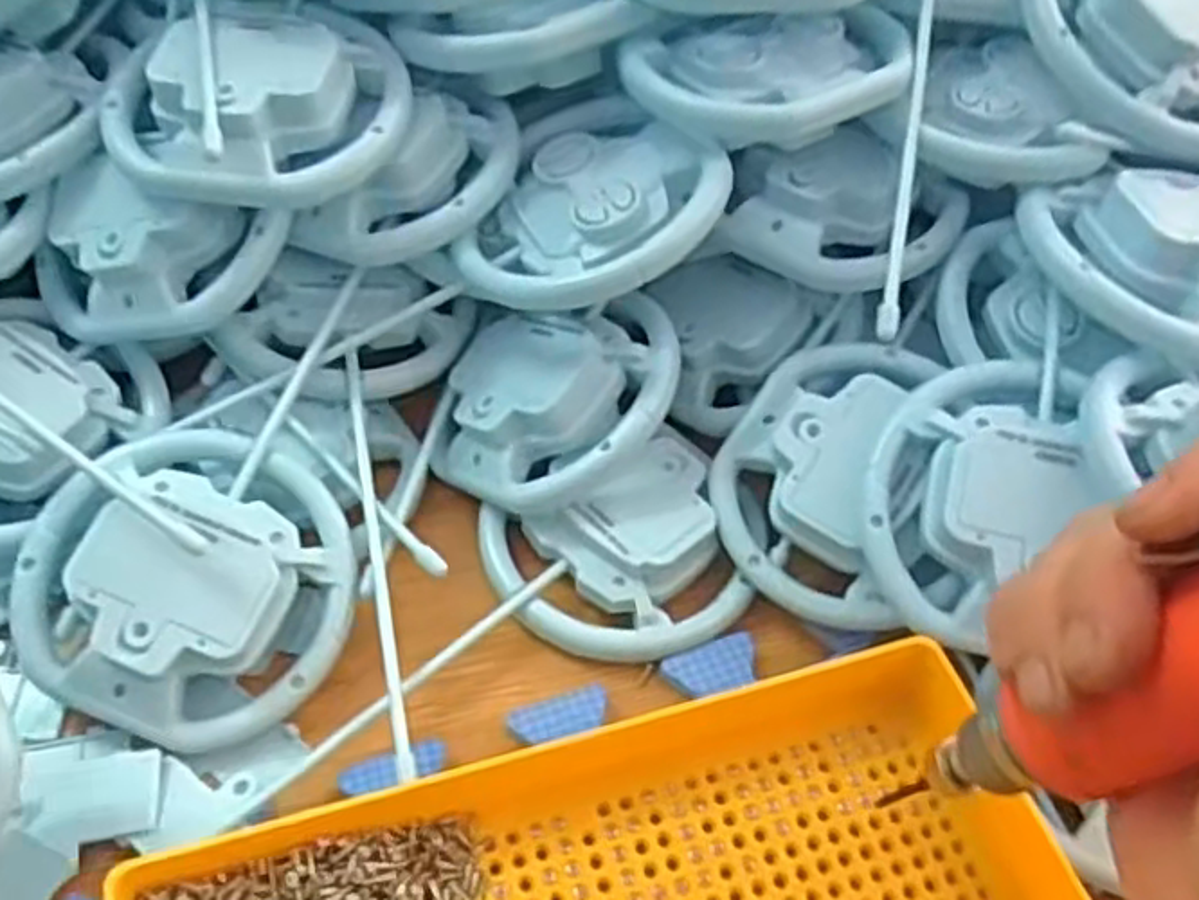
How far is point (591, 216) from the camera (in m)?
0.375
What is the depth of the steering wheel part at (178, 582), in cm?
34.6
